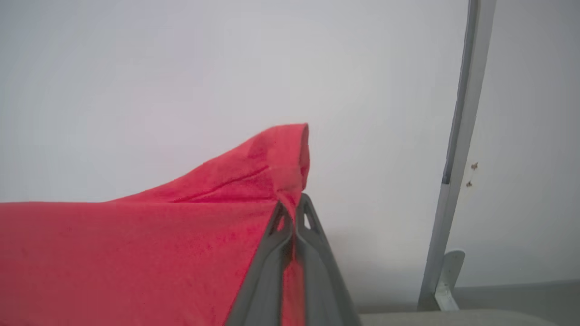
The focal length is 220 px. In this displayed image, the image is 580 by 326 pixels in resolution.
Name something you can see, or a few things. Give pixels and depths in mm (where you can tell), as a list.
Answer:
- garment [136,253]
- grey upright post [457,159]: 383 mm

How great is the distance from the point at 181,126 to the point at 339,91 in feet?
0.72

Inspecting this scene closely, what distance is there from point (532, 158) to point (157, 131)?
2.033 ft

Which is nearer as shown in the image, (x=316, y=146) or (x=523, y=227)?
(x=316, y=146)

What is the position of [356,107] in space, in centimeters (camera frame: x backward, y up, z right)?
(-29.5, 7.2, 9.0)

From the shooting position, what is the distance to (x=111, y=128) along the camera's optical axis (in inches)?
12.60

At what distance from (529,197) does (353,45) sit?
1.546ft

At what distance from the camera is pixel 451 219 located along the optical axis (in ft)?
1.49

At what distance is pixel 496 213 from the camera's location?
1.450ft

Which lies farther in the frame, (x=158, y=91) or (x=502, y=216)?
(x=502, y=216)

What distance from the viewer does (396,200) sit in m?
0.38

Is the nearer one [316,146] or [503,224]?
[316,146]

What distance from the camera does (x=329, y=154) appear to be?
0.33 metres

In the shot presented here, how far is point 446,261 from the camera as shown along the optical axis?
0.51 meters

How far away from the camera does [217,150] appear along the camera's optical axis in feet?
1.09

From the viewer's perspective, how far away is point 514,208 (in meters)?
0.43

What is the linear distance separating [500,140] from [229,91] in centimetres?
43.9

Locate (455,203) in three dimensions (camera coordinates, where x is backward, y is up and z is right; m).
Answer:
(-0.432, -0.083, 0.329)
